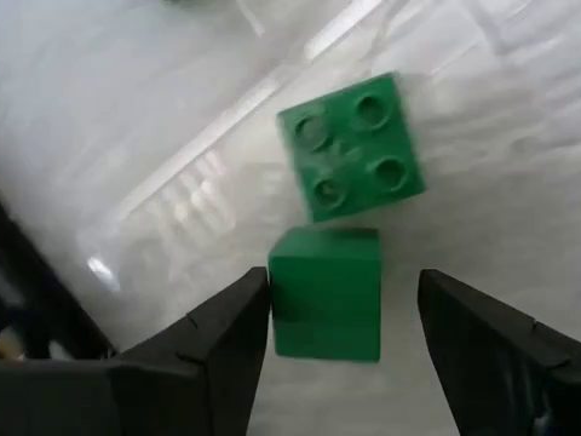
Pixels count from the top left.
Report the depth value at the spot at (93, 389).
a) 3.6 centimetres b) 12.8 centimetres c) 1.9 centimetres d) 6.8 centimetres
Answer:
a
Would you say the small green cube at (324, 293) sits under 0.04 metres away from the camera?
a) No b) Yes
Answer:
a
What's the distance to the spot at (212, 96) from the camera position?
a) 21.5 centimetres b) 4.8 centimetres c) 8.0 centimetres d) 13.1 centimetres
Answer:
d
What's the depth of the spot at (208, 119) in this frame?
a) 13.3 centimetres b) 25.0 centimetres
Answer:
a
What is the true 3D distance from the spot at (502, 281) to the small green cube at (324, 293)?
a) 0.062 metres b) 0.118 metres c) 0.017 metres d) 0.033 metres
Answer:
a
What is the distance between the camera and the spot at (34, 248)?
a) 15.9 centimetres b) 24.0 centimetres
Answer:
a
